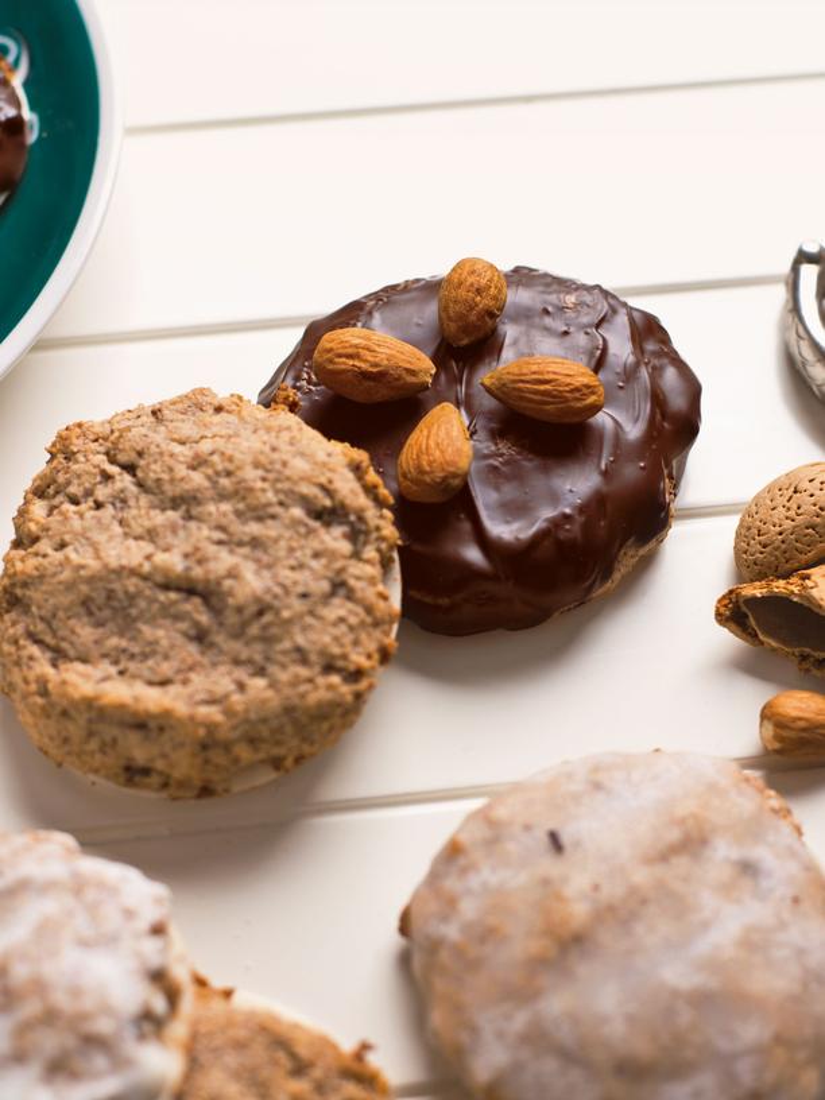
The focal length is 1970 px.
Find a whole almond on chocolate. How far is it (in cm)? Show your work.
Pixel: (371, 365)
Endpoints: (313, 356), (432, 376)
Apparent size = sqrt((432 - 313)^2 + (376 - 356)^2) = 121 px
True size: about 2.2 cm
Distance = focal length * true size / apparent size = 1970 * 2.2 / 121 = 35.8 cm
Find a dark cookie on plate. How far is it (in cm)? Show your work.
Pixel: (523, 426)
Endpoints: (325, 317), (661, 539)
Apparent size = sqrt((661 - 325)^2 + (539 - 317)^2) = 403 px
True size: about 7.3 cm
Distance = focal length * true size / apparent size = 1970 * 7.3 / 403 = 35.7 cm
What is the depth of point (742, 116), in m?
0.42
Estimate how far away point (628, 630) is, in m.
0.37
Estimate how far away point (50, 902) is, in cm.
31.3
